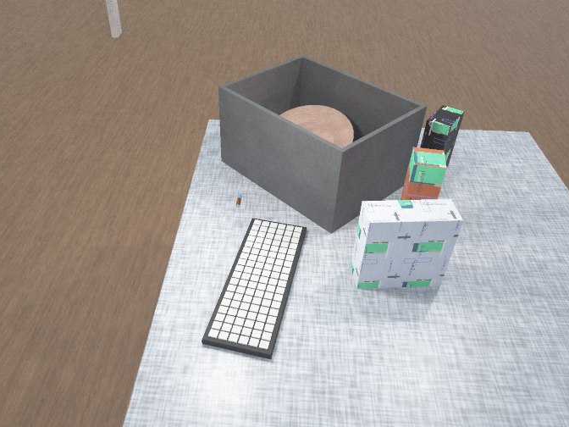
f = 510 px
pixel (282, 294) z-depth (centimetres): 100
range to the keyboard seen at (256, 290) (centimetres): 100
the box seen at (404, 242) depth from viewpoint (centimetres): 97
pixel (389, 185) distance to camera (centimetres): 126
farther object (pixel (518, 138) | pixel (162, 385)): pixel (518, 138)
